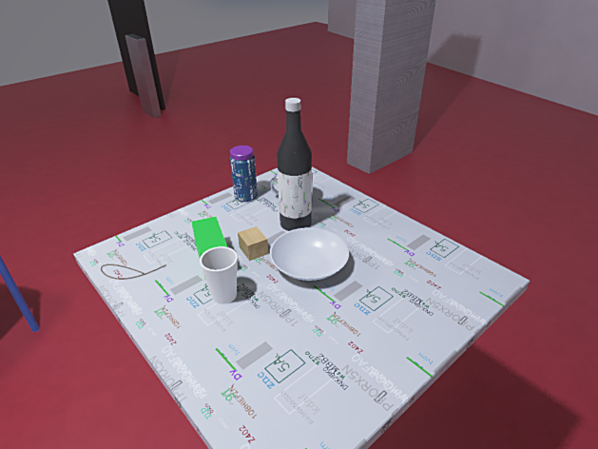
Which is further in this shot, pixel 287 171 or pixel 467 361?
pixel 467 361

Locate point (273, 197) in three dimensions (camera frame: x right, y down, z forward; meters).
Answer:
(-0.068, -0.071, 1.141)

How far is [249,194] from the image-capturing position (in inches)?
43.64

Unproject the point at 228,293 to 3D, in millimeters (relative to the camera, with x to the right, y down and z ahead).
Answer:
(-133, 130, 819)

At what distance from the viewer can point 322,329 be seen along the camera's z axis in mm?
781

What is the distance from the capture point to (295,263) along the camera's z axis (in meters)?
0.920

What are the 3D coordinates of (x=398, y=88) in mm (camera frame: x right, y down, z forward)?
(598, -812, 2609)

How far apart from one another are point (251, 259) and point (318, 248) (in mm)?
147

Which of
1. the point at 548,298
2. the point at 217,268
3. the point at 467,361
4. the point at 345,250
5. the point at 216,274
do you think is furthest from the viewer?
the point at 548,298

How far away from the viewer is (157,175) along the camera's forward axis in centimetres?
282.1

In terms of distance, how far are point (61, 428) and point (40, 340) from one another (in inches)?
17.52

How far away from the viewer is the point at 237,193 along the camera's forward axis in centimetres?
111.1

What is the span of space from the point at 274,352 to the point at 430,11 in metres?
2.391

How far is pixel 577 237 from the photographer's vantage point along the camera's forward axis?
7.363ft

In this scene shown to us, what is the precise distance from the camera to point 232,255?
820mm

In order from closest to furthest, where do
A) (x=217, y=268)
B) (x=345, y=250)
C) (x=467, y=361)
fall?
(x=217, y=268), (x=345, y=250), (x=467, y=361)

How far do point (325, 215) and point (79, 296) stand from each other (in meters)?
1.406

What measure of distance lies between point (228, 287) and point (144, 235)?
322 mm

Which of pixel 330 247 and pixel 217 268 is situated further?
pixel 330 247

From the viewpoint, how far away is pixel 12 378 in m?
1.604

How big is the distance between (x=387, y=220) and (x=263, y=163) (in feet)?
6.509

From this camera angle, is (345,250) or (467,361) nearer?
(345,250)

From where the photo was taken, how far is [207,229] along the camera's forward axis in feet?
2.978
